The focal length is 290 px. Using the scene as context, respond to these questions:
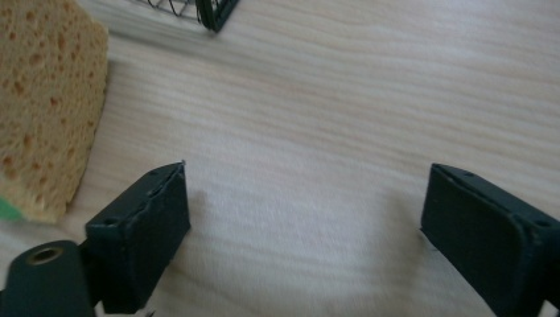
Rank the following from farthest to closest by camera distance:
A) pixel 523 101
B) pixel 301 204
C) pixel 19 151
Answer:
1. pixel 523 101
2. pixel 301 204
3. pixel 19 151

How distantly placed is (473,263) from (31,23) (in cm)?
13.8

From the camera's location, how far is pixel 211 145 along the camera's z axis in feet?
0.385

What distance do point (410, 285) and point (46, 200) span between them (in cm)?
12.5

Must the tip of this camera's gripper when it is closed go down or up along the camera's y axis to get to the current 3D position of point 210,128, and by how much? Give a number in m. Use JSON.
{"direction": "up", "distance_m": 0.019}

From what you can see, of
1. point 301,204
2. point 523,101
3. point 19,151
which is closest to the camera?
point 19,151

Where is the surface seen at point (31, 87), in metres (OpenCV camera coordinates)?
(-0.074, -0.021, 0.084)

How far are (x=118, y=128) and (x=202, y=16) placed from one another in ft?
0.203

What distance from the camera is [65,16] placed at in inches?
3.82

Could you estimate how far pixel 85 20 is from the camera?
0.354 ft

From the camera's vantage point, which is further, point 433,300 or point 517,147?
point 517,147

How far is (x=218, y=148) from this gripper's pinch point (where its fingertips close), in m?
0.035

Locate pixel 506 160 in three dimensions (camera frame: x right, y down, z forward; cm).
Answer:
(9.4, 0.1, 11.8)

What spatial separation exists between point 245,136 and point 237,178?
18 millimetres

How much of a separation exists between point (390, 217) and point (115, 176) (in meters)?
0.107

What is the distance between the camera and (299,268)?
0.101m

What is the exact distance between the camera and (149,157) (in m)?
0.115

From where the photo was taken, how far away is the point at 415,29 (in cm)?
14.5

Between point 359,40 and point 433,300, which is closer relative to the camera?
point 433,300

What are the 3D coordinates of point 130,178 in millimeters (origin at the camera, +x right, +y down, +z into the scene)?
(-58, 8, 111)

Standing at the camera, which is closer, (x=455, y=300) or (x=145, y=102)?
(x=455, y=300)

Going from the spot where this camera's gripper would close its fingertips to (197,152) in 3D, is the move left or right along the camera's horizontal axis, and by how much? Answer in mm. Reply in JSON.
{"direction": "left", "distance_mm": 42}

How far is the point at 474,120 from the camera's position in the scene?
0.409ft

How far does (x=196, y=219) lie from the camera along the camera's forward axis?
0.106 meters

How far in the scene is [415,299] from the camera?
3.85 inches

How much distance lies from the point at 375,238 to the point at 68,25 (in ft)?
0.433

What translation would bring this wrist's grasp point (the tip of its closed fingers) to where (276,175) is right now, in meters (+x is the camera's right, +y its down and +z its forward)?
(-0.010, 0.000, 0.001)
